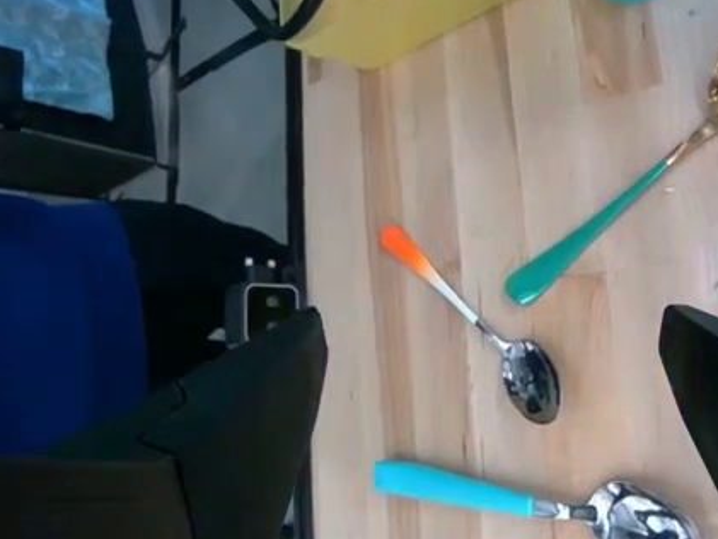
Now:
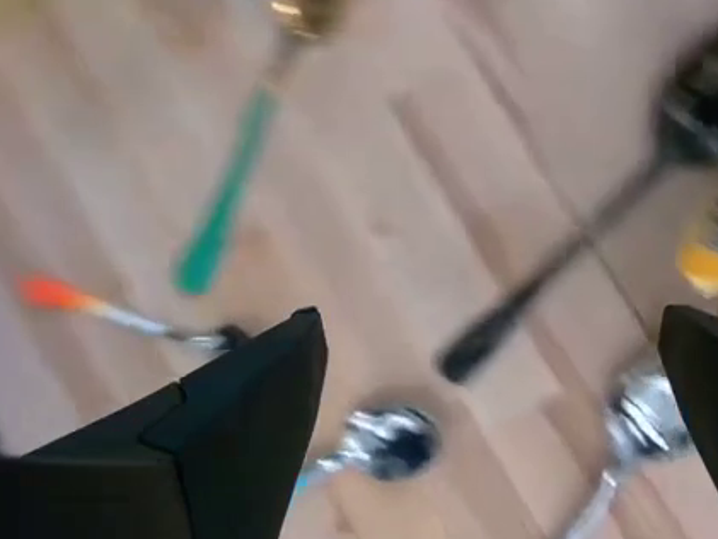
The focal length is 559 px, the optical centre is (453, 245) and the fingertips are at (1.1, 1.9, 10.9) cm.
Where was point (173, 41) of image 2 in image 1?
[592, 82]
